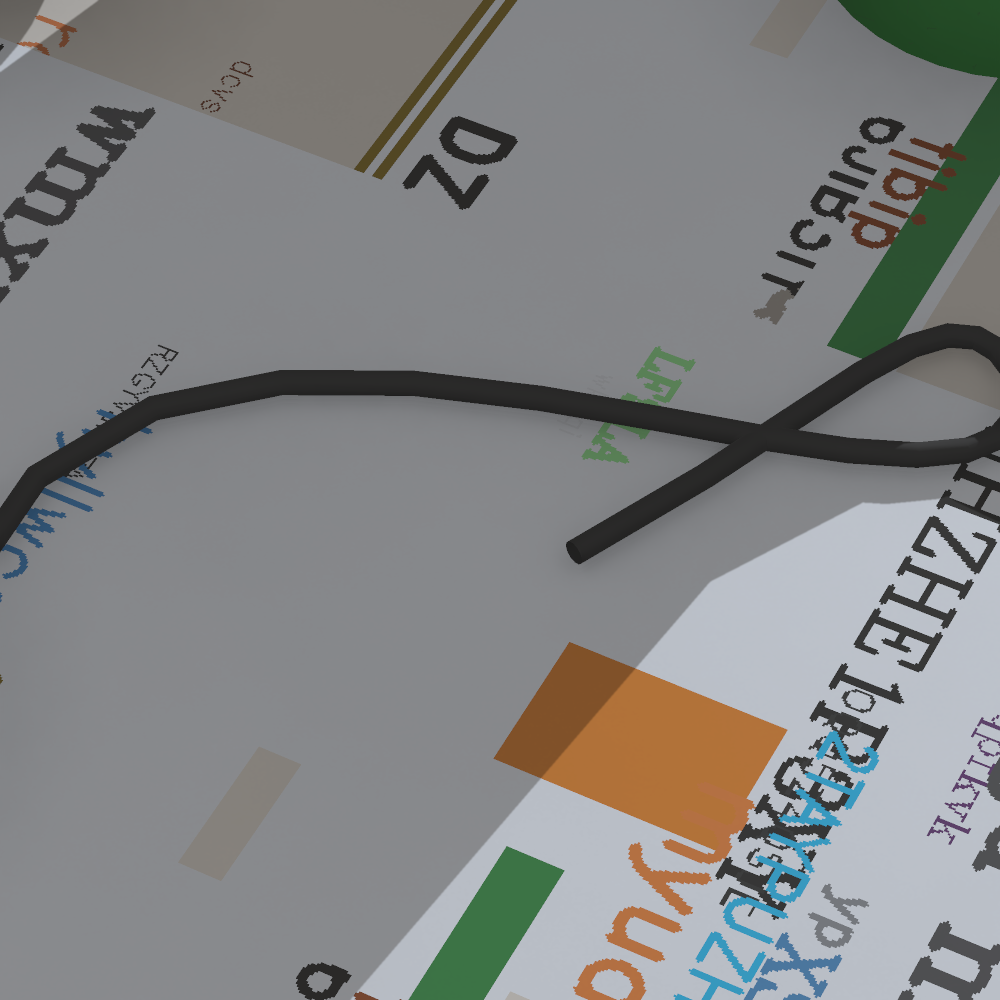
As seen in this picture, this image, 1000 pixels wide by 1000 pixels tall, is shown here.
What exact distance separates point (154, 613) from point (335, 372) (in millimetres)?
66

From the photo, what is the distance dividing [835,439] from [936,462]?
20 millimetres

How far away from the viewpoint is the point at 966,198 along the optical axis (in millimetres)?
890

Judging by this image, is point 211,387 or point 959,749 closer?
point 959,749

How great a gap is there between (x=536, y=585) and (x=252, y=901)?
0.089 m

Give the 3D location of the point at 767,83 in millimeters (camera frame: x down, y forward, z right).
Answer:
(-87, 912, 56)

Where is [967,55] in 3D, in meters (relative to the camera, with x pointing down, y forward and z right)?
(-0.093, 0.910, 0.098)

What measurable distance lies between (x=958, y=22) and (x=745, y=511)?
0.132m

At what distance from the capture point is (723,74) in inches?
35.96

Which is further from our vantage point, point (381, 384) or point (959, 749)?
point (381, 384)

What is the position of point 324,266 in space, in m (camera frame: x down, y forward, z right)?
(-0.047, 0.877, -0.035)

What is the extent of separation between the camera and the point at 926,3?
90.5cm

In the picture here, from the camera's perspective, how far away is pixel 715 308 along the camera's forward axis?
0.869 meters

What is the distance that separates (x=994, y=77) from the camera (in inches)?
35.94

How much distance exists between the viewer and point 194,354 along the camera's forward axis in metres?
0.861

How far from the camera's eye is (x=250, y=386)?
33.43 inches

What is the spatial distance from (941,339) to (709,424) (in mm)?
52

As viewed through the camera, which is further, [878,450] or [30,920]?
[878,450]

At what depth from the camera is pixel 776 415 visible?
844 millimetres

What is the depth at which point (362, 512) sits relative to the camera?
0.834m

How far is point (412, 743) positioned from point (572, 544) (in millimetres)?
55
